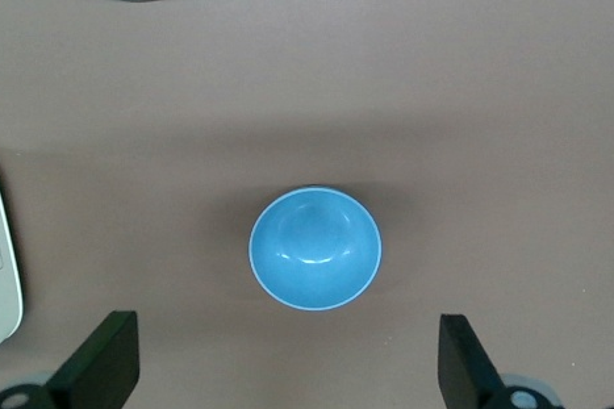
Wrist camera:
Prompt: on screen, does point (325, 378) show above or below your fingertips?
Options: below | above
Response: below

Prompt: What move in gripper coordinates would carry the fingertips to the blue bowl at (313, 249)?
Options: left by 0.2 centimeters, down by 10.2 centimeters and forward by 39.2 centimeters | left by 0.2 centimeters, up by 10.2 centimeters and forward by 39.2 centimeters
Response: left by 0.2 centimeters, down by 10.2 centimeters and forward by 39.2 centimeters

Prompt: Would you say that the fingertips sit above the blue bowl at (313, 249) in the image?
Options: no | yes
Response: no

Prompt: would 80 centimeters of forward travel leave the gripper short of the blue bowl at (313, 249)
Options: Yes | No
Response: No

